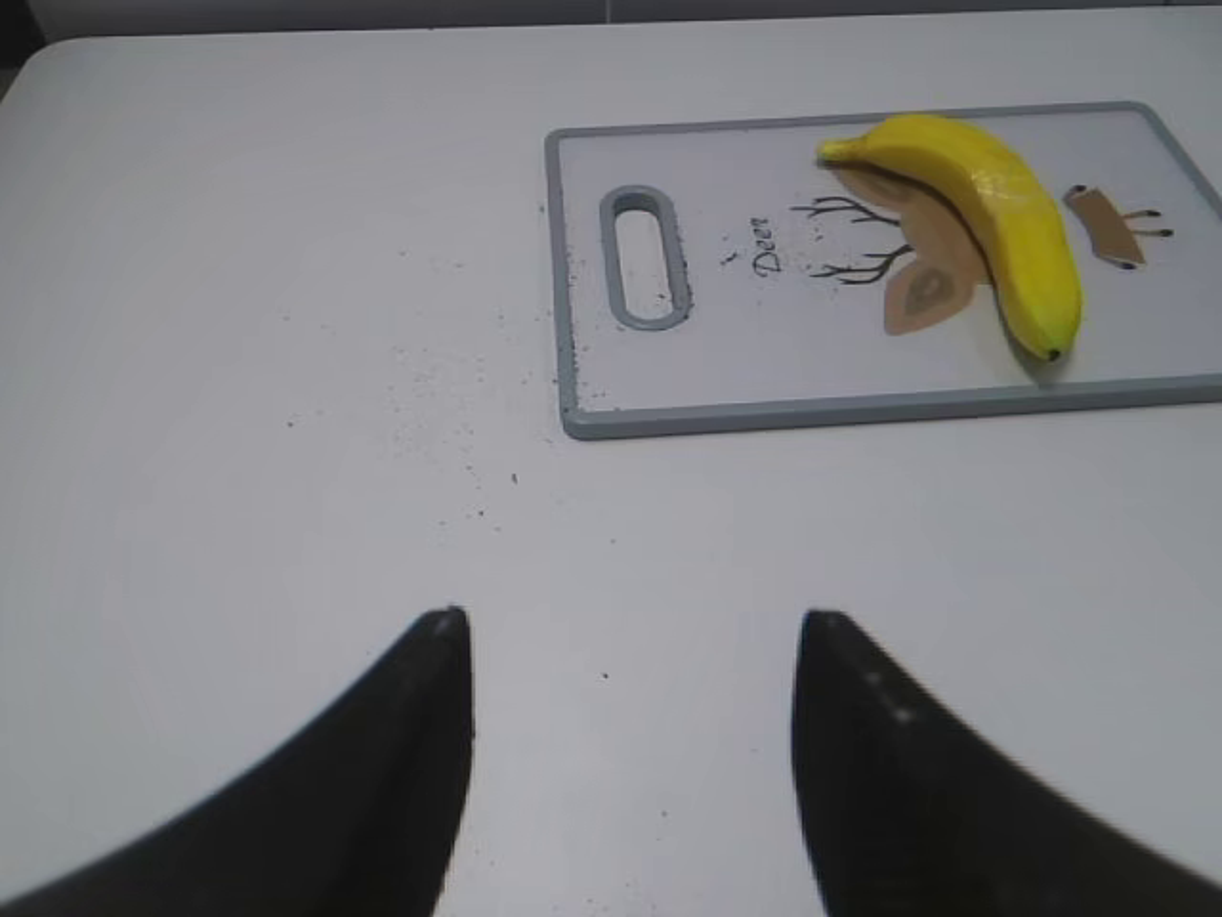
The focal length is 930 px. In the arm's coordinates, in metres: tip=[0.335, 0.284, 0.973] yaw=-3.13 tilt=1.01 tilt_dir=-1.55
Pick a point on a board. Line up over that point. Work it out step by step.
Board: at (841, 402)
Going straight down, the gripper lands: below the image
Gap right in the image: about 0.096 m
Gap up in the image: about 0.221 m
Image right, in the arm's axes = (cos(yaw), sin(yaw)) = (cos(-3.13), sin(-3.13)) = (-1.000, -0.012)
Image up, in the arm's axes = (-sin(yaw), cos(yaw)) = (0.012, -1.000)
Move = gap right * image right + gap up * image up = 0.096 * (-1.000, -0.012) + 0.221 * (0.012, -1.000) = (-0.093, -0.222) m
Goal = tip + move = (0.335, 0.284) + (-0.093, -0.222) = (0.242, 0.062) m
Distance to move = sqrt((-0.093)^2 + (-0.222)^2) = 0.241 m
Lined up before moving (within 0.02 m)? 0.241 >= 0.02, so no
